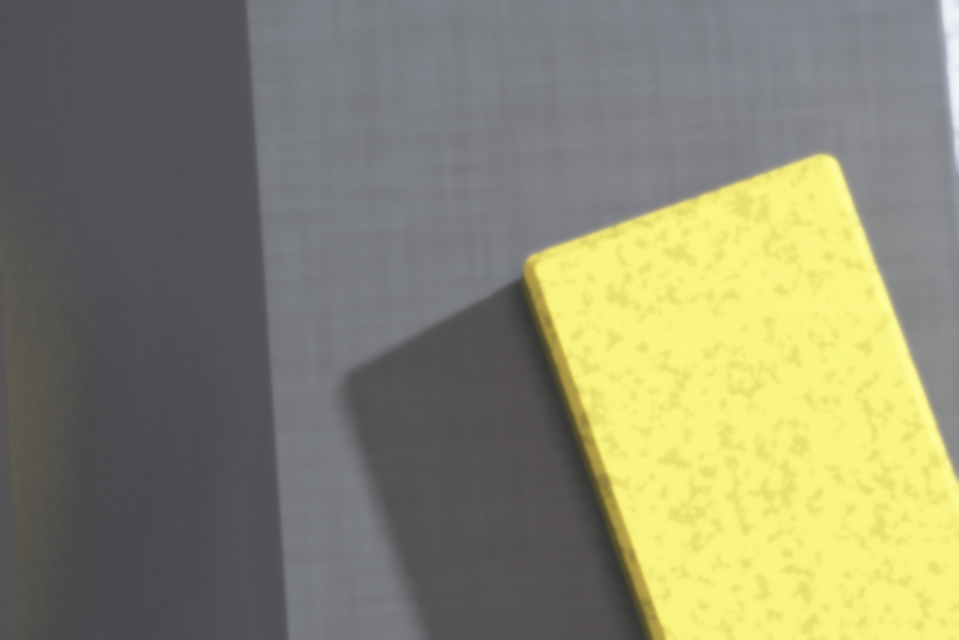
Input: Relative to the camera, is the spot at pixel (76, 180) farther off than the spot at pixel (625, 500)?
Output: no
Input: depth of the spot at pixel (658, 442)
Use inches. Use a full sentence.
Output: The range from the camera to the spot at pixel (658, 442) is 10.6 inches.
Input: How far away from the viewer does the spot at pixel (91, 70) sit? Use inches. Use a full sentence.
Output: Measured from the camera, the spot at pixel (91, 70) is 6.7 inches away.
Input: What distance is there between the spot at pixel (625, 500) and the spot at pixel (691, 8)? Use inches. Use a full sentence.
Output: The direct distance between the spot at pixel (625, 500) and the spot at pixel (691, 8) works out to 3.9 inches.
Input: depth from camera for the spot at pixel (112, 148)
Use inches. Use a full sentence.
Output: The spot at pixel (112, 148) has a depth from the camera of 7.0 inches.
